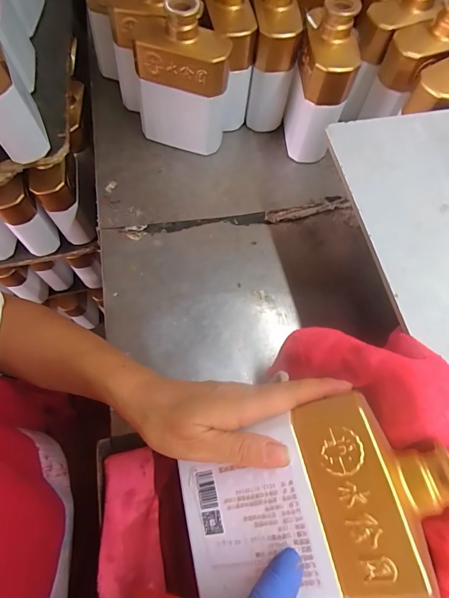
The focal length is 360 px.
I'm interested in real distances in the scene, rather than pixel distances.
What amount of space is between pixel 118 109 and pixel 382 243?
450 millimetres

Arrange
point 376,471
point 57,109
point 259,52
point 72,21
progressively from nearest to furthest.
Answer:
1. point 376,471
2. point 259,52
3. point 57,109
4. point 72,21

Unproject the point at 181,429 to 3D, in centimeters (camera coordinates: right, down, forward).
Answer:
(-2.9, 8.4, 23.0)

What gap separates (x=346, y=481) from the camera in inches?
8.24

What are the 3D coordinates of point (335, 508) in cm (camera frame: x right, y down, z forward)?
(6.2, 11.9, 20.8)

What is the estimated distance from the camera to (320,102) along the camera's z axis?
43.0cm

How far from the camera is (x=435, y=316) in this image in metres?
0.287

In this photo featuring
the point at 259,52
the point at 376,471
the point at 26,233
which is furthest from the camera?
the point at 26,233

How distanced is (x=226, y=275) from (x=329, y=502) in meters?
0.268

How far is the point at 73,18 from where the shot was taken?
28.95 inches

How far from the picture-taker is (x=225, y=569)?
0.223 metres

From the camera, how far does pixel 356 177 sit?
1.099 ft

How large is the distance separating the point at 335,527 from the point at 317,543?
1.4cm

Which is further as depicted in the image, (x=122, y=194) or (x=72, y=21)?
(x=72, y=21)

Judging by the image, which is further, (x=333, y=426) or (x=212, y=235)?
(x=212, y=235)

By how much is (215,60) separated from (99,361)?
0.345 meters

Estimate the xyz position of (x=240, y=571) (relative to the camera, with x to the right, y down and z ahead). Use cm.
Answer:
(0.9, 16.6, 21.9)

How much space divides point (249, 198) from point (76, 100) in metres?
0.343

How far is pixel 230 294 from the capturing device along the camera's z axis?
41.8cm

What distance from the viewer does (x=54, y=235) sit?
1.927ft

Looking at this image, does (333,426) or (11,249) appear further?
(11,249)

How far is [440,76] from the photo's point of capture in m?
0.397

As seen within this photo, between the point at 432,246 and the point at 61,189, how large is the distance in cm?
46.8
